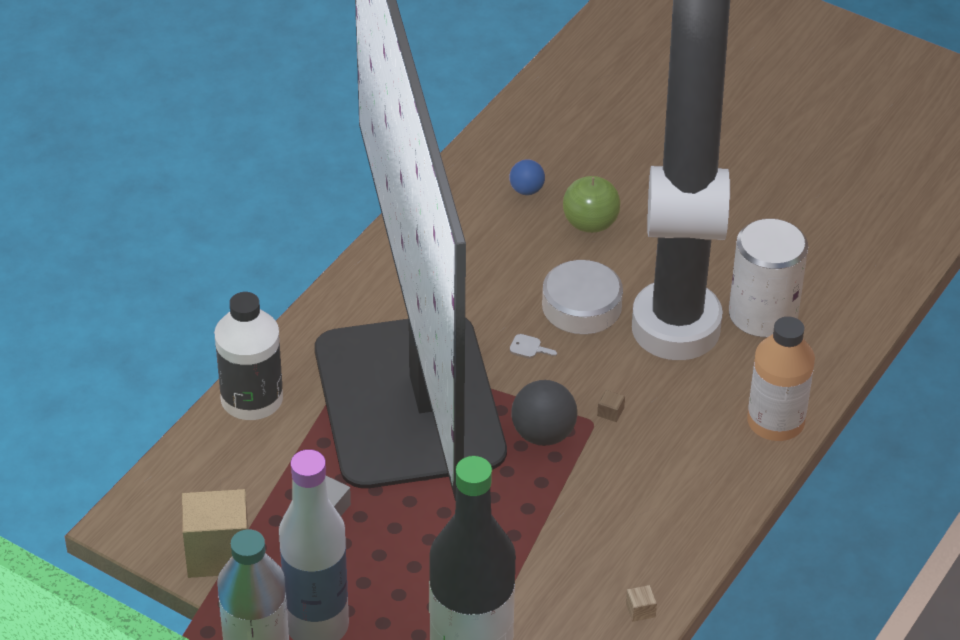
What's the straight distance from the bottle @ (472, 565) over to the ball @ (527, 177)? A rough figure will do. roughly 71 centimetres
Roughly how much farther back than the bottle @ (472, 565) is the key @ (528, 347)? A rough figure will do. roughly 47 centimetres
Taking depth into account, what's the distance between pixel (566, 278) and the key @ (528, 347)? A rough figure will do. roughly 9 centimetres
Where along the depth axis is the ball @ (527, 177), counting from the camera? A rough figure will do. roughly 278 centimetres
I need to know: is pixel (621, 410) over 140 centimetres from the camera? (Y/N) Y
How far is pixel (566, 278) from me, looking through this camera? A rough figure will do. roughly 267 centimetres
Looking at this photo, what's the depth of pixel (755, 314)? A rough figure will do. roughly 263 centimetres
